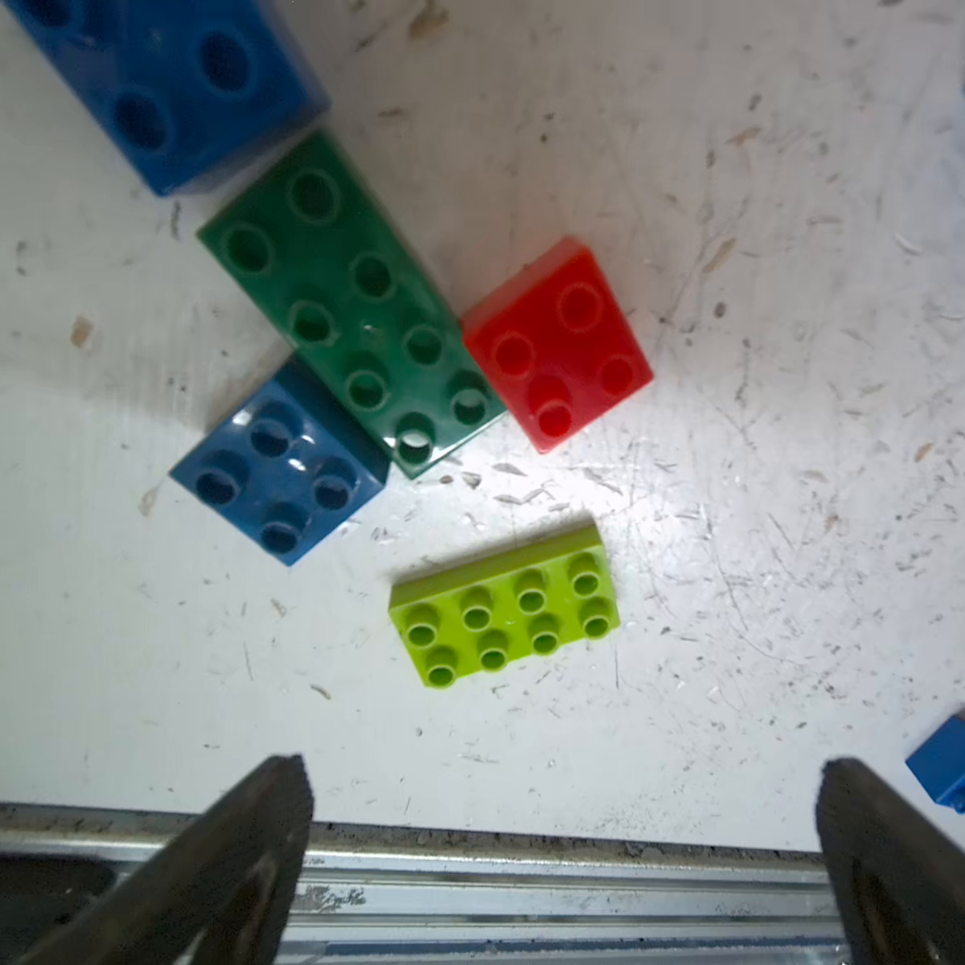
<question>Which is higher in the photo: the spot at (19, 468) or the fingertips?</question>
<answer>the spot at (19, 468)</answer>
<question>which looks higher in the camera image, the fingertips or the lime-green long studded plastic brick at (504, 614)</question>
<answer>the lime-green long studded plastic brick at (504, 614)</answer>
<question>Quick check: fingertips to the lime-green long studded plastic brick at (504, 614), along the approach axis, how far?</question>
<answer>6.1 centimeters</answer>
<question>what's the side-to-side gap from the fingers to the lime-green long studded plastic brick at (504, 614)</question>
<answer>1.7 centimeters to the left</answer>
